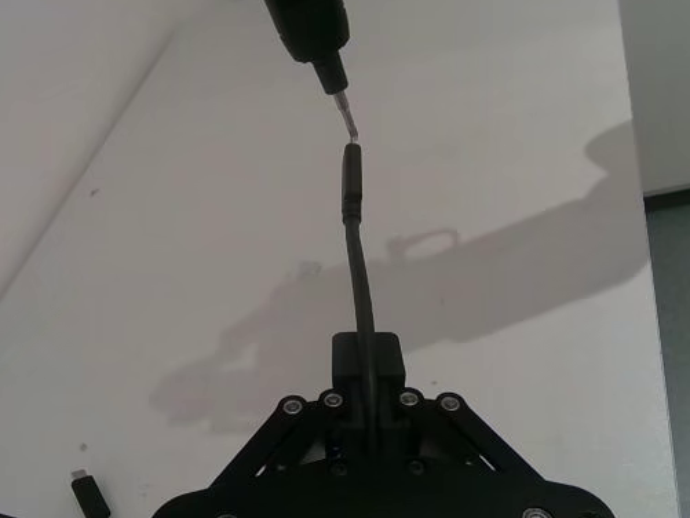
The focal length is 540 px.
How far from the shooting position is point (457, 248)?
1.131 ft

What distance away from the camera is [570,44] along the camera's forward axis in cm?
44.5

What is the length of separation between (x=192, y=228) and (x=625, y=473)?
0.356 meters

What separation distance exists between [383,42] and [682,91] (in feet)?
2.295

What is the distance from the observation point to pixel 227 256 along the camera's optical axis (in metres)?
0.418

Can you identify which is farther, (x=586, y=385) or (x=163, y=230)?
(x=163, y=230)

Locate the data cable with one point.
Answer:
(360,278)

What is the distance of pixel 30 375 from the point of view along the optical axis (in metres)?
0.397

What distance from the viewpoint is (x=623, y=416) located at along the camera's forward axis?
0.247 metres

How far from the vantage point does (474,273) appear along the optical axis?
328 mm

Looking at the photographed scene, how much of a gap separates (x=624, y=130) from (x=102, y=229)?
1.408 ft

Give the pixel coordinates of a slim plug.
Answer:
(350, 174)

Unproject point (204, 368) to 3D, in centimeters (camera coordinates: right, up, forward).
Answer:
(-9.2, -7.2, 35.5)

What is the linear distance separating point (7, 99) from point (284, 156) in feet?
0.857

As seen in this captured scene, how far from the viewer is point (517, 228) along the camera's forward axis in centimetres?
34.0

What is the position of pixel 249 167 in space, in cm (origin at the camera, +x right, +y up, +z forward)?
(-8.4, 8.1, 48.5)

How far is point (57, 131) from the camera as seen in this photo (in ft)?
1.814

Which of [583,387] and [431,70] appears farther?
[431,70]

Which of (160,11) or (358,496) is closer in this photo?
(358,496)
